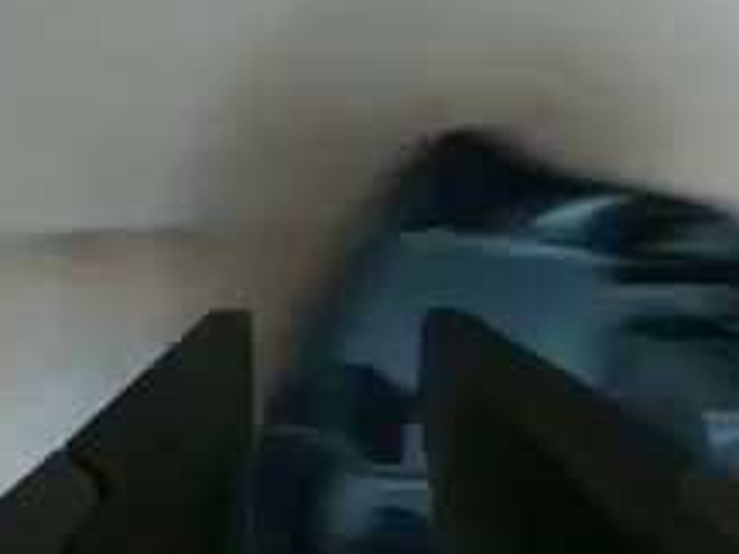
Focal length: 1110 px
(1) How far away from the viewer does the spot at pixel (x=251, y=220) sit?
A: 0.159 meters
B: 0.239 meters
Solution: A: 0.159 meters
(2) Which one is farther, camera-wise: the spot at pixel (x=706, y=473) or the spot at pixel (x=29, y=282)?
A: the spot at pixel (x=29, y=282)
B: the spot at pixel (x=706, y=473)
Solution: A: the spot at pixel (x=29, y=282)
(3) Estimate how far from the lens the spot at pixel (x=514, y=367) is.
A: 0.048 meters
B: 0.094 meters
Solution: B: 0.094 meters
